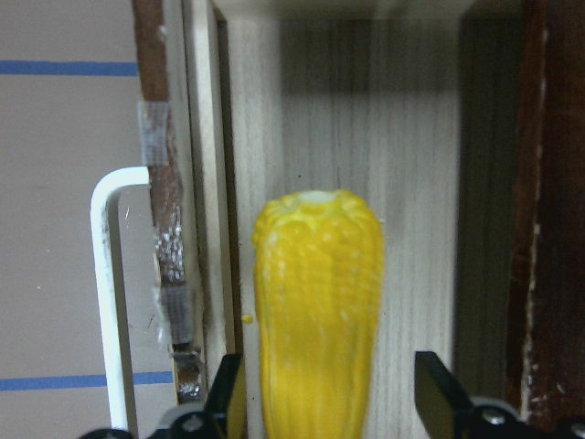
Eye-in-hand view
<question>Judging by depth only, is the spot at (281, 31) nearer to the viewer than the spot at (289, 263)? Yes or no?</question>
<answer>No</answer>
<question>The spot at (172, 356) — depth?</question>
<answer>17.6 centimeters</answer>
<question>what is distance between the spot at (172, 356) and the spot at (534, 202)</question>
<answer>15.1 centimeters</answer>
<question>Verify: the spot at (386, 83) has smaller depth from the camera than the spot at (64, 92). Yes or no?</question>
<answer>Yes</answer>
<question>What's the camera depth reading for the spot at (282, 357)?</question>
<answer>18.7 centimeters</answer>
